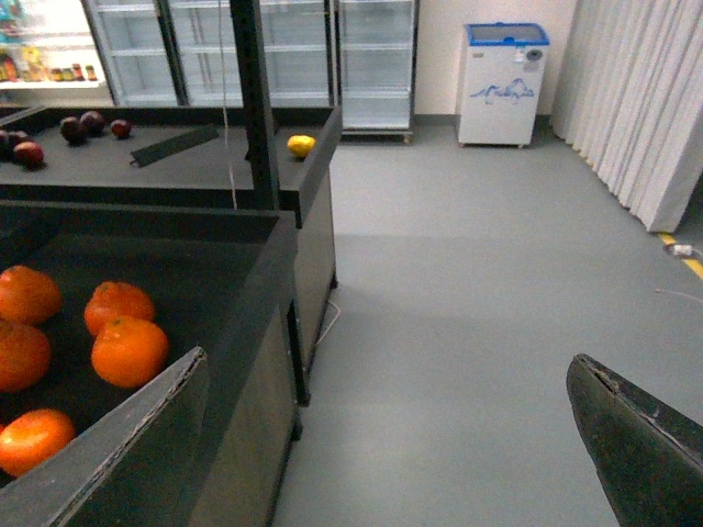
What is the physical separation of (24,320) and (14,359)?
14.3cm

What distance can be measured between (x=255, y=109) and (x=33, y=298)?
521 millimetres

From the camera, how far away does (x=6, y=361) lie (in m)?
0.596

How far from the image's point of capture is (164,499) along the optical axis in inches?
3.20

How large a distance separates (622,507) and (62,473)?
9.7 centimetres

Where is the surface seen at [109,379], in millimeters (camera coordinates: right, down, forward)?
(-333, 152, 596)

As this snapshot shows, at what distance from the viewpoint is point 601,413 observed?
88 millimetres

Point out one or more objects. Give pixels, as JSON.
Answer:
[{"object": "dark shelf", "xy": [110, 167]}]

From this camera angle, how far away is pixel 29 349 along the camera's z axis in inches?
24.36

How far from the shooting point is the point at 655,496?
7.5 cm

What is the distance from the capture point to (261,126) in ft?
2.877

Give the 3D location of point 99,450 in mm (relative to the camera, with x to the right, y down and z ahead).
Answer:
(-39, 28, 67)

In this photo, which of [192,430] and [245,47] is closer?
[192,430]

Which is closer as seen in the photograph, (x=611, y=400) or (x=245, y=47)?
(x=611, y=400)

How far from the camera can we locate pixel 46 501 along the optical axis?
0.059m

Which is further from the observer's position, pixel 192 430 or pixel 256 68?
pixel 256 68

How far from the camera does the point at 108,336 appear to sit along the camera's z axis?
60.9 cm
